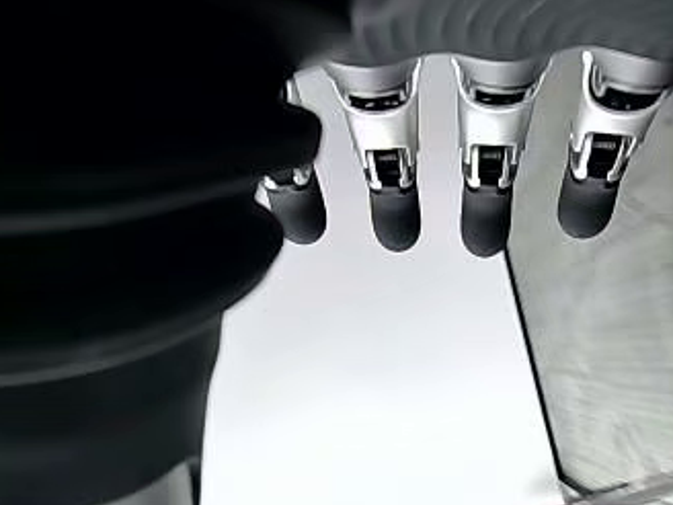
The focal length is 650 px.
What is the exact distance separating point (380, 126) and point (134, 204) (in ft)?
0.370

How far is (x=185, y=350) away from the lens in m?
0.067

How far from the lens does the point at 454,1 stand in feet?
0.286

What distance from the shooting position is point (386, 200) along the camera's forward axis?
0.168 m

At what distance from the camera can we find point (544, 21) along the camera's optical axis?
0.094m

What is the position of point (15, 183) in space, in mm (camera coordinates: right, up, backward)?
(-22, 4, -49)

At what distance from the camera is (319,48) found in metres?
0.072

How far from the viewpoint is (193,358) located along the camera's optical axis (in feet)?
0.228

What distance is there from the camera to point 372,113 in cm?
15.7

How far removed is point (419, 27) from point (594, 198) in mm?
104

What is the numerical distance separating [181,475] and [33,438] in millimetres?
19

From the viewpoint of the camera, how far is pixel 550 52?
0.105 meters

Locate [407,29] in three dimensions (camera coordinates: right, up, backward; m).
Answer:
(0.010, 0.030, -0.092)

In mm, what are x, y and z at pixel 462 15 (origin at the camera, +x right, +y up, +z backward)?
(17, 32, -90)

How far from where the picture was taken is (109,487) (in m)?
0.065

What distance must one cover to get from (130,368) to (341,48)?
0.045m
